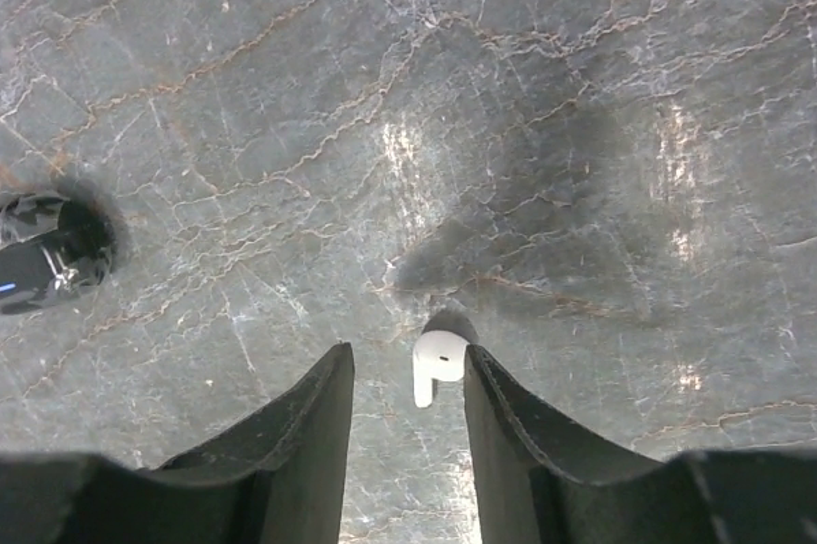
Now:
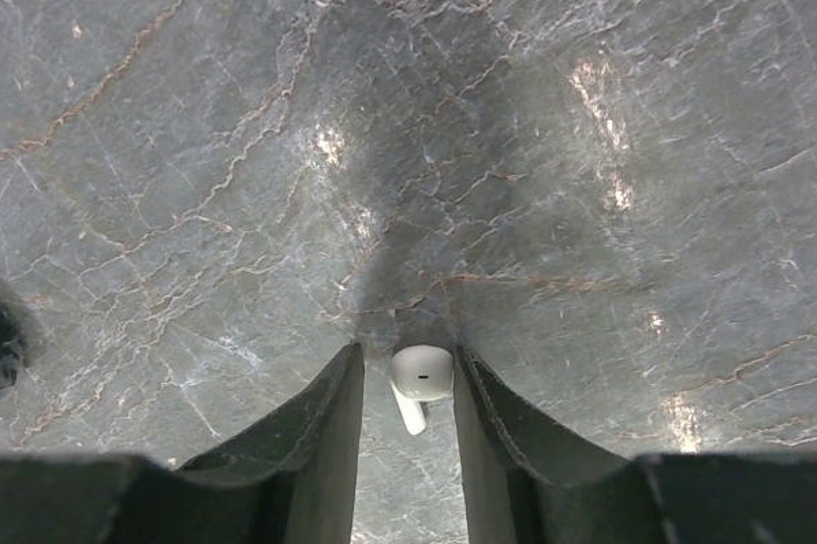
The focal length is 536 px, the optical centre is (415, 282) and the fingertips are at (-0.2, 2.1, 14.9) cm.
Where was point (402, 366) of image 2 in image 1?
[426, 345]
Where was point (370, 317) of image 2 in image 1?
[408, 297]
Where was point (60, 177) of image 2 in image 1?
[181, 120]
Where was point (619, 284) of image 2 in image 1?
[630, 317]
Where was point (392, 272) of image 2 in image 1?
[436, 262]
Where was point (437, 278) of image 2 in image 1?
[474, 275]
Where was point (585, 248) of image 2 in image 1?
[607, 278]
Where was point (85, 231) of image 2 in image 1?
[188, 170]
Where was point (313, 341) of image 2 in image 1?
[355, 305]
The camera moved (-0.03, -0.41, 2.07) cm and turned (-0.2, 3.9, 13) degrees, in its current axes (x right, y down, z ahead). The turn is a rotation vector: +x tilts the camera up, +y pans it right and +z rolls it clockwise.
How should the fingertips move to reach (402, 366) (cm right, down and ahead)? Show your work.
In image 1: (426, 345)
Lens distortion: small
Without the rotation = (426, 345) rotated by (0.2, -3.9, -13) degrees = (403, 343)
Parallax in y = 343 - 366 = -23 px
Pixels from centre = 343 - 282 = 61 px
Depth = (focal length · move down - pixels from centre · move ahead) / parallax = (536 · (-0.41) - 61 · 2.07) / (-23) = (-219.76 - 126.27) / (-23) = -346.03 / (-23) = 15.0 cm
Right of the camera = (x - centre x) · depth / focal length = (402 - 415) · 15.0 / 536 = -0.4 cm
Down from the camera = (y - centre y) · depth / focal length = (366 - 282) · 15.0 / 536 = 2.4 cm
From the fingertips = (right, down, depth) - fingertips = (-0.4, 2.4, 15.0) - (-0.2, 2.1, 14.9) = (-0.2, 0.3, 0.1) cm
If I closed now, would that point be between the fingertips? yes
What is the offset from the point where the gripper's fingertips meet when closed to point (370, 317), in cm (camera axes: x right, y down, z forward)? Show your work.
In image 1: (408, 297)
Lens distortion: small, but the point shifts too little to triangulate reliably
Estimated depth ≈ 15.0 cm
Right of the camera = (x - centre x) · depth / focal length = (370 - 415) · 15.0 / 536 = -1.3 cm
Down from the camera = (y - centre y) · depth / focal length = (317 - 282) · 15.0 / 536 = 1.0 cm
From the fingertips = (right, down, depth) - fingertips = (-1.3, 1.0, 15.0) - (-0.2, 2.1, 14.9) = (-1.1, -1.1, 0.1) cm
If I closed now, would that point be between the fingertips? maybe
